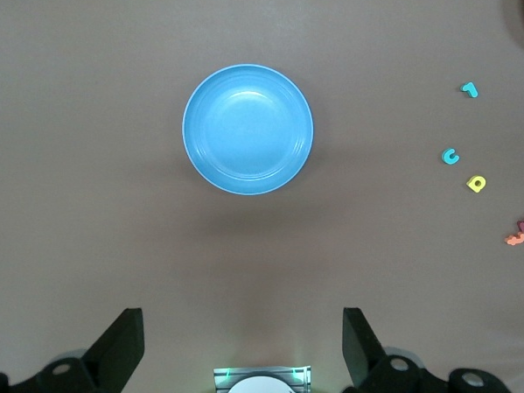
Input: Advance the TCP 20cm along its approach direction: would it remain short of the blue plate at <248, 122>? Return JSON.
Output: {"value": true}
